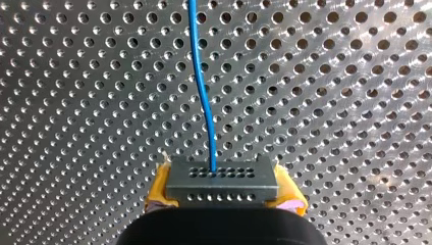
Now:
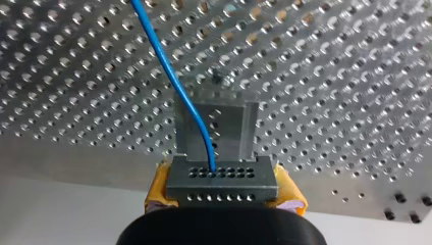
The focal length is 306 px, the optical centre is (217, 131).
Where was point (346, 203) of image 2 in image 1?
out of view
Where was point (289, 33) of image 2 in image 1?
out of view
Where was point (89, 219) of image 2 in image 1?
out of view
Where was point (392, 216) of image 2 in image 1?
out of view
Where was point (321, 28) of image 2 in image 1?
out of view
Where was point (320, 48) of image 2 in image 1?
out of view
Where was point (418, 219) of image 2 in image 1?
out of view
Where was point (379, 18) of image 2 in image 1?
out of view
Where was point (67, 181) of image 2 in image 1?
out of view
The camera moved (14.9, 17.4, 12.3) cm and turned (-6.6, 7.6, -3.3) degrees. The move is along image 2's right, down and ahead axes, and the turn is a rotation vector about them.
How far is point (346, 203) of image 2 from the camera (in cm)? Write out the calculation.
Match in image 1: out of view, so can't triangulate
Estimated depth ~ 35.8 cm
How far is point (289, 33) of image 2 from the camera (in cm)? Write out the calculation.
Match in image 1: out of view, so can't triangulate
Estimated depth ~ 24.5 cm
